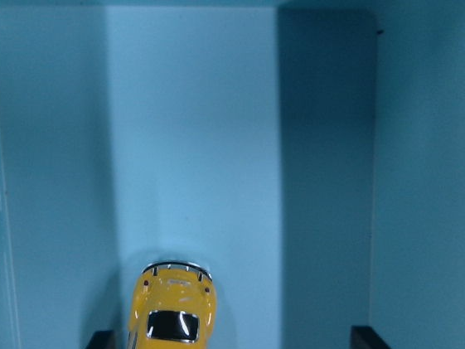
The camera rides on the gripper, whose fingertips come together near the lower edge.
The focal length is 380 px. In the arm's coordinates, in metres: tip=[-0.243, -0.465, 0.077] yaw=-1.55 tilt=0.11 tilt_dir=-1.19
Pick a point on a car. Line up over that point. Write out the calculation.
Car: at (171, 322)
Going straight down, the gripper lands at: (212, 297)
Gap right in the picture: about -0.023 m
Gap up in the picture: about -0.007 m
Picture right, in the arm's axes = (cos(yaw), sin(yaw)) = (cos(-1.55), sin(-1.55)) = (0.021, -1.000)
Picture up, in the arm's axes = (-sin(yaw), cos(yaw)) = (1.000, 0.021)
Move = gap right * picture right + gap up * picture up = -0.023 * (0.021, -1.000) + (-0.007) * (1.000, 0.021) = (-0.007, 0.023) m
Goal = tip + move = (-0.243, -0.465) + (-0.007, 0.023) = (-0.250, -0.442) m
Length of the move = sqrt((-0.007)^2 + 0.023^2) = 0.024 m
Lined up already (within 0.02 m)? 0.024 >= 0.02, so no
